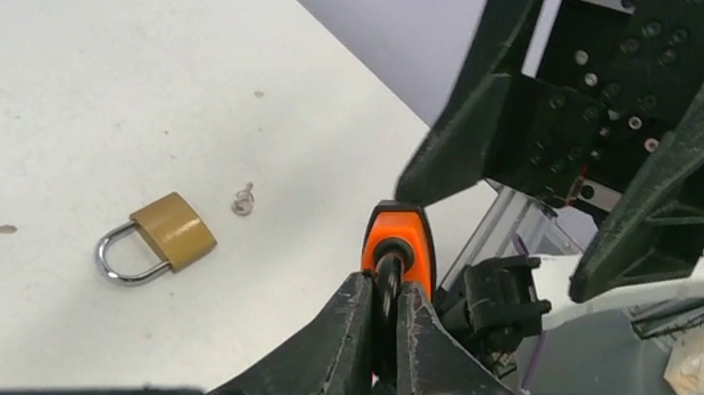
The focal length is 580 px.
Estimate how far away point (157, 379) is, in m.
0.484
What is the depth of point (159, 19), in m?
0.665
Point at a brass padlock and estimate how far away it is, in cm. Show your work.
Position in the image: (169, 224)
Edges: (101, 268), (201, 218)
Size in pixels = sqrt((201 - 101)^2 + (268 - 218)^2) = 112 px
Actual size: about 9.6 cm
Distance = focal length * actual size / size in pixels = 580 * 9.6 / 112 = 49.7 cm
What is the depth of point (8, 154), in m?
0.505
